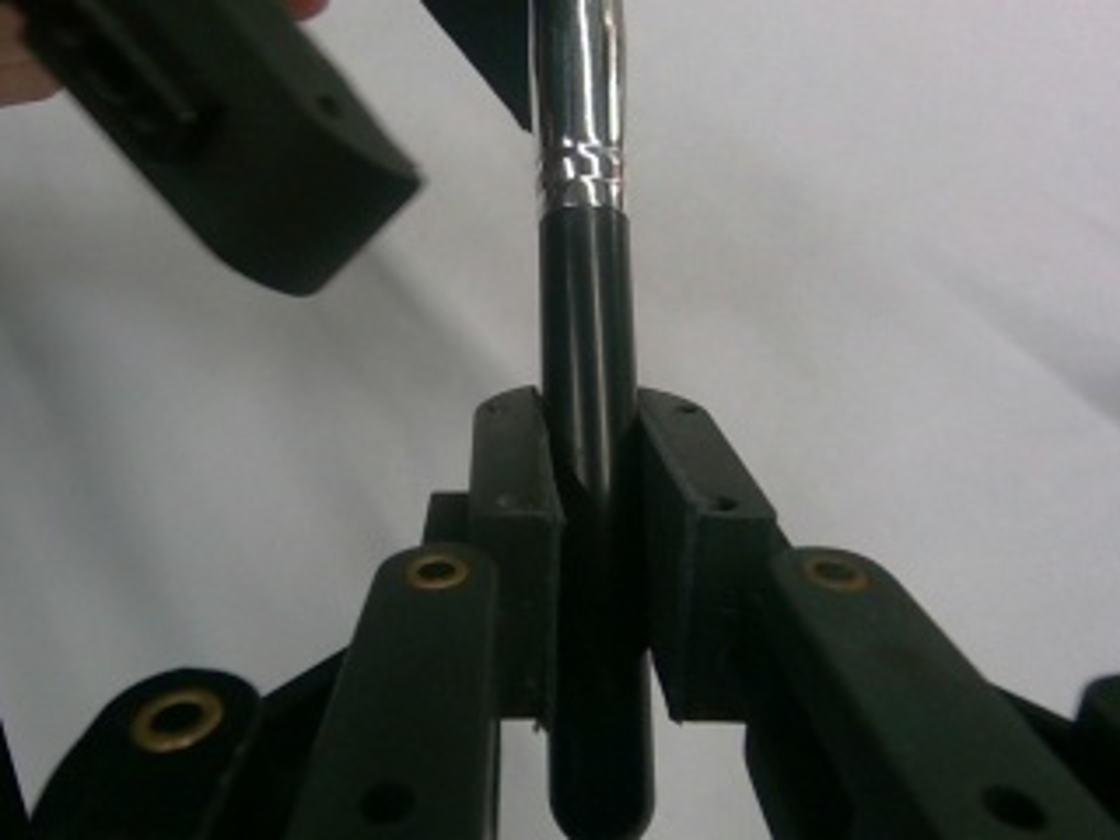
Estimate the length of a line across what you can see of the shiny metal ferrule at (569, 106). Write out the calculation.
Physical size ≈ 1.0 cm
Edges: (533, 106), (621, 106)
Size in pixels = 621 - 533 = 88 px
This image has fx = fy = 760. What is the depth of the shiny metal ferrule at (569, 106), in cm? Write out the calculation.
Distance = focal length × physical size / size in pixels = 760 × 1.0 / 88 = 8.6 cm
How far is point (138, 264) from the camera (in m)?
0.23
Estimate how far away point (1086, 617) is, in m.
0.18
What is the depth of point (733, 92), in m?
0.28
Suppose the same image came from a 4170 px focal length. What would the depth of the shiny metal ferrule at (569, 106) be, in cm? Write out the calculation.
Distance = focal length × physical size / size in pixels = 4170 × 1.0 / 88 = 47.4 cm
